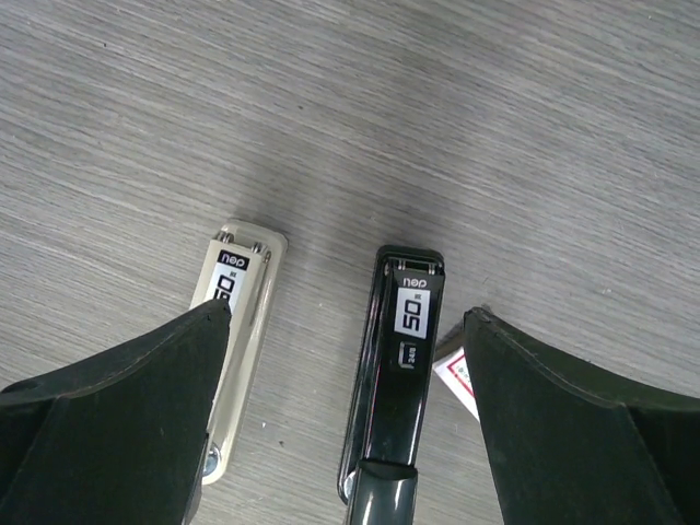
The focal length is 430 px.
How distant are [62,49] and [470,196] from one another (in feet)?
0.654

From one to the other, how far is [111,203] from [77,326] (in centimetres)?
7.2

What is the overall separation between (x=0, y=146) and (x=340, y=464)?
23.9 cm

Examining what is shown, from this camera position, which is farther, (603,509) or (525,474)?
(525,474)

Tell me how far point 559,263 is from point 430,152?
8.2 centimetres

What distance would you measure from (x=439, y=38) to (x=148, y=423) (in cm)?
18.0

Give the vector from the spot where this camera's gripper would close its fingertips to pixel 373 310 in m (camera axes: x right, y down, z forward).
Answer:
(0.013, 0.004, 0.045)

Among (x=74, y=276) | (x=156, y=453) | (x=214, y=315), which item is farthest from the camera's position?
(x=74, y=276)

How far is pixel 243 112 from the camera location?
196 mm

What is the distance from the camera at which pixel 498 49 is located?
0.601 ft

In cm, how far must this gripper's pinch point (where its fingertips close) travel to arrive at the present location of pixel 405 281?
3.8

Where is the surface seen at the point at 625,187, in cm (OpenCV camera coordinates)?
(12.5, -3.4, 19.4)

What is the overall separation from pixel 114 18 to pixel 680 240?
0.278 metres

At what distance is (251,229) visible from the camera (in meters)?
0.202

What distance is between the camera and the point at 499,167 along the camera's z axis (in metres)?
0.195

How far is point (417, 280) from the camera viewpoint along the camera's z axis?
0.176 metres

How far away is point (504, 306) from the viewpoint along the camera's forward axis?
21.1 cm

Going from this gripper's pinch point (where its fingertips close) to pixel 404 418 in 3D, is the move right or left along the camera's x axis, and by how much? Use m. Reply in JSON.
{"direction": "right", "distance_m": 0.024}

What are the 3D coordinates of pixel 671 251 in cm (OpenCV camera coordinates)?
(15.0, -0.5, 19.9)

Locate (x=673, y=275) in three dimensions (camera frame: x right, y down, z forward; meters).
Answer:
(0.153, 0.006, 0.202)

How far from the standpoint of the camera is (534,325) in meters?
0.212

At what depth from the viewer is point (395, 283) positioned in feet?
0.578

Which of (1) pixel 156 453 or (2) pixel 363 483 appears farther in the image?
(2) pixel 363 483

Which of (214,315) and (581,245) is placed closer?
(214,315)

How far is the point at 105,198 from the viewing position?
0.210 metres

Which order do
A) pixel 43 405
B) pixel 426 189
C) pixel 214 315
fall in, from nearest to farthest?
pixel 43 405 < pixel 214 315 < pixel 426 189

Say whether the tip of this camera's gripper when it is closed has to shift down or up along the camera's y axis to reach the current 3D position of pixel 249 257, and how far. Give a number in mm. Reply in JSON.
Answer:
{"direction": "up", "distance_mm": 20}
